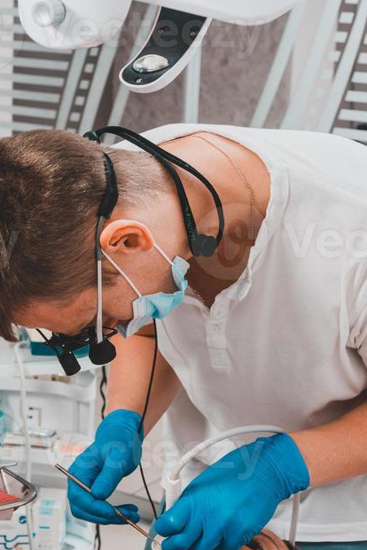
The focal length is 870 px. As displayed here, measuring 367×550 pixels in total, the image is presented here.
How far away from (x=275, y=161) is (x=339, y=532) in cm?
56

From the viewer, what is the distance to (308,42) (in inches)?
95.0

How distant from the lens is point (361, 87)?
235 cm

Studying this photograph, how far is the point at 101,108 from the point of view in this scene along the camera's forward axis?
321 centimetres

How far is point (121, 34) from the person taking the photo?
9.30 feet

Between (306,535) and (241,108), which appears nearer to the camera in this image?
(306,535)

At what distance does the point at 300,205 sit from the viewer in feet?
3.75

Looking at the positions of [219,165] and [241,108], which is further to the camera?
[241,108]

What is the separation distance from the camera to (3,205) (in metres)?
0.94

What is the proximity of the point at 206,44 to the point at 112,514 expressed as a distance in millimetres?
1745

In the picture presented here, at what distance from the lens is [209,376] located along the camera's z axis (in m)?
1.31

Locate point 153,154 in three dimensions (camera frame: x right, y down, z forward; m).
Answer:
(-0.04, -0.15, 1.08)

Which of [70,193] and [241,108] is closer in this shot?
[70,193]

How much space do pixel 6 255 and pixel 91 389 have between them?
1.11 metres

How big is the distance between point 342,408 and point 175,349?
0.87 feet

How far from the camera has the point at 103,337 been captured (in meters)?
1.08

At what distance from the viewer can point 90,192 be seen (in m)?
0.97

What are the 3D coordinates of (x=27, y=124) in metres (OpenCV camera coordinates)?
(-0.55, -0.53, 3.01)

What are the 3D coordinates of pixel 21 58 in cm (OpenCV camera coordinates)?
(-57, -76, 301)

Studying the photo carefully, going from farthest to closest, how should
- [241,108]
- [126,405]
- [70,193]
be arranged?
[241,108] → [126,405] → [70,193]

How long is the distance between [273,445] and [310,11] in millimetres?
1553

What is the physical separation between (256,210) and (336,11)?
1.38 metres

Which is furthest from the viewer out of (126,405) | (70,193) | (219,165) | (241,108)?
(241,108)
